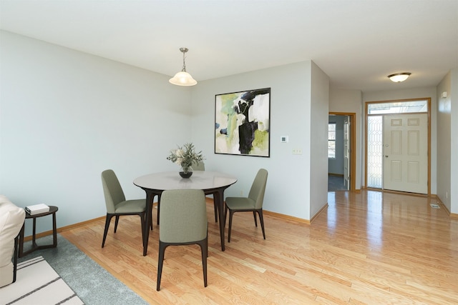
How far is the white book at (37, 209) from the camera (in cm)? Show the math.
Edge pixels: (25, 211), (49, 206)
True size ≈ 26.8 cm
Apparent size = √((49 − 25)² + (211 − 206)²) = 25 px
Focal length ≈ 240 px
Distance from the camera = focal length × true size ÷ apparent size = 240 × 26.8 ÷ 25 = 257.3 cm
